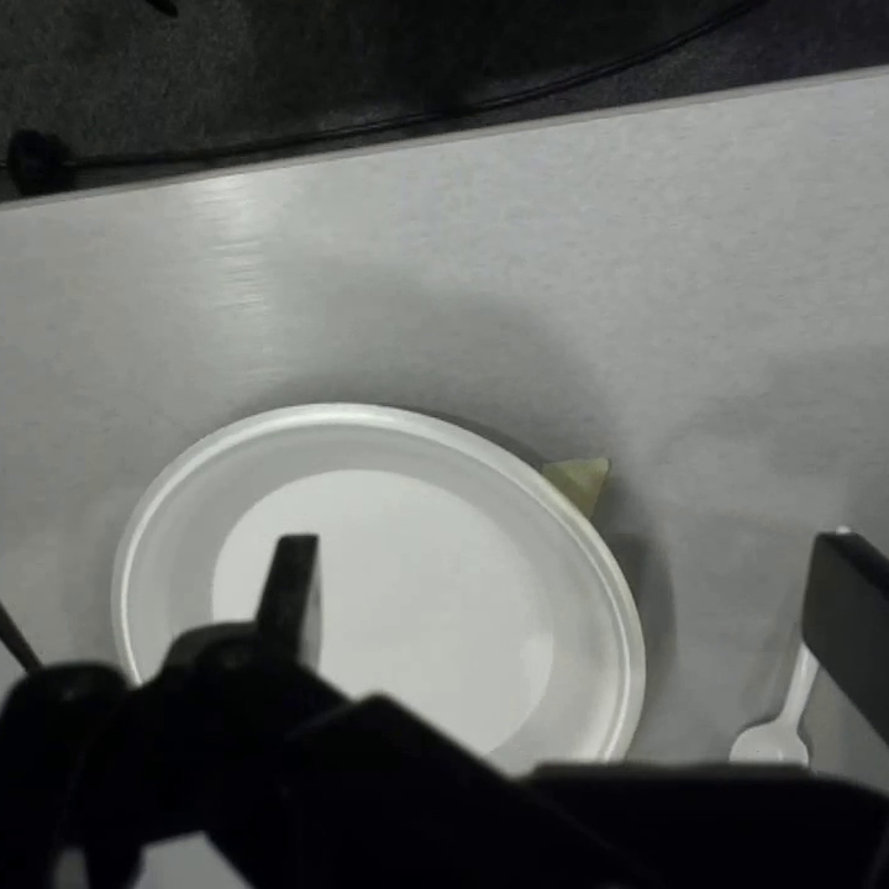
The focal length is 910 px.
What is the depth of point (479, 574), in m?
0.377
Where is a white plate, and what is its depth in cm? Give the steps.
Pixel: (477, 603)
Opposite edges: (136, 509), (642, 637)
Span in pixels = √((642 - 136)² + (637 - 509)²) = 522 px
Actual span ≈ 21.5 cm
Distance from the camera = focal length · actual span / span in pixels = 910 · 21.5 / 522 = 37.5 cm
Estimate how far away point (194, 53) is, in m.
1.065
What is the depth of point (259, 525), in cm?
39.2
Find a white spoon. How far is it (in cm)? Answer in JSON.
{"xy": [768, 742], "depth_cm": 38.3}
